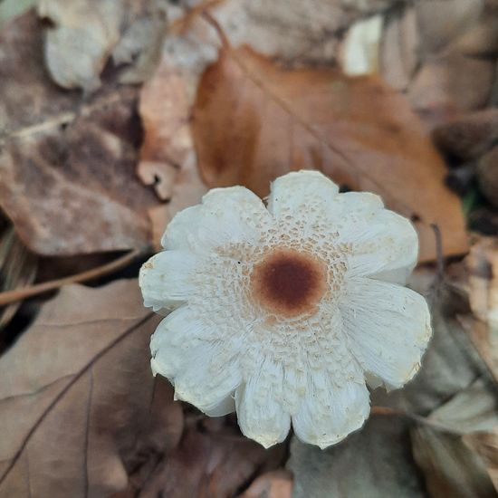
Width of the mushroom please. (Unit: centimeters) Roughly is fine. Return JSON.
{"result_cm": 4}
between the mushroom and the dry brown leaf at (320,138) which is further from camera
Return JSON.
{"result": "dry brown leaf"}
